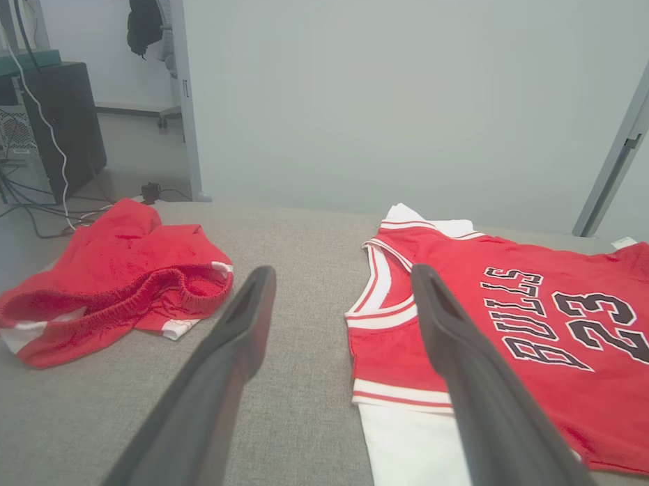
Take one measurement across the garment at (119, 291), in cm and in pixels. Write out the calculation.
Physical size ≈ 20.9 cm
Edge pixels: (31, 365), (199, 226)
Apparent size = √((199 − 31)² + (365 − 226)²) = 218 px
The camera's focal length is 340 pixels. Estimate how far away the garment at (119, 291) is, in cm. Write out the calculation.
Depth = focal length × physical size ÷ apparent size = 340 × 20.9 ÷ 218 = 32.6 cm
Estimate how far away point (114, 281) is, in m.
0.31
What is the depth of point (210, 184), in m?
0.88
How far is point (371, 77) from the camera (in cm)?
73.1
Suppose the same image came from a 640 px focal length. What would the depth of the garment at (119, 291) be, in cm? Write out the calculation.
Depth = focal length × physical size ÷ apparent size = 640 × 20.9 ÷ 218 = 61.4 cm
